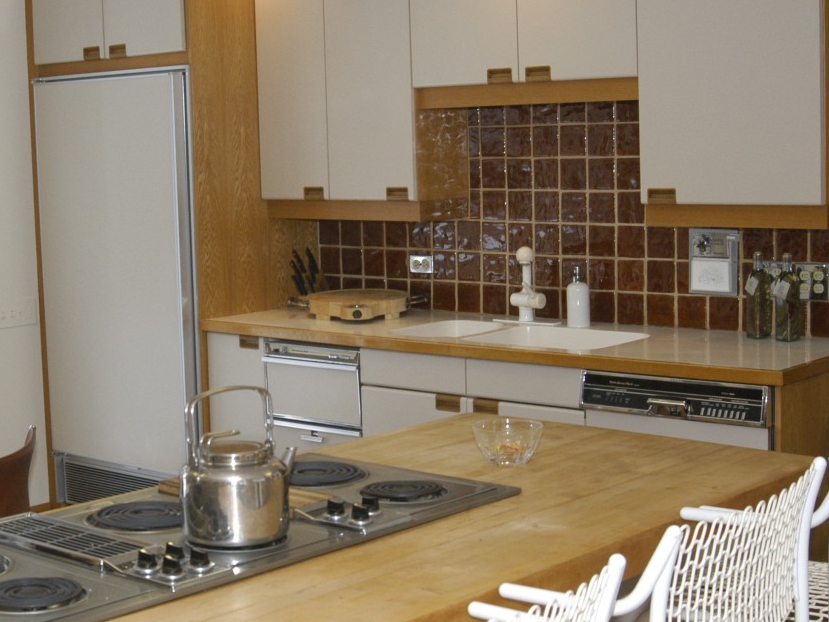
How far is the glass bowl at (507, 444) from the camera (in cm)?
299.4
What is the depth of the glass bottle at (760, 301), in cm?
431.6
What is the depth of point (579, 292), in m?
4.836
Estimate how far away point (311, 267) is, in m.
5.723
